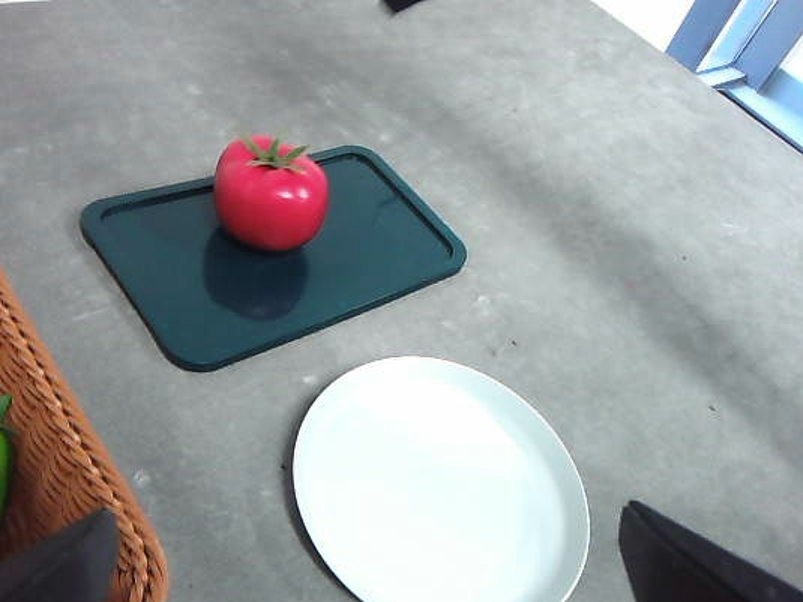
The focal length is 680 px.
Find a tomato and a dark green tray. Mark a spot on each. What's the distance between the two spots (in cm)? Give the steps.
Tomato: at (272, 188), depth ≈ 47.9 cm
Dark green tray: at (218, 301), depth ≈ 47.8 cm
Offset in the image plane ≈ 8.8 cm
Depth offset = 47.9 - 47.8 = 0.1 cm
Distance = √(offset in the image plane² + depth offset²) = √(8.8² + 0.1²) = 8.8 cm
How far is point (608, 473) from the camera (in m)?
0.475
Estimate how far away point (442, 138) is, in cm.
70.2
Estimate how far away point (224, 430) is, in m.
0.417
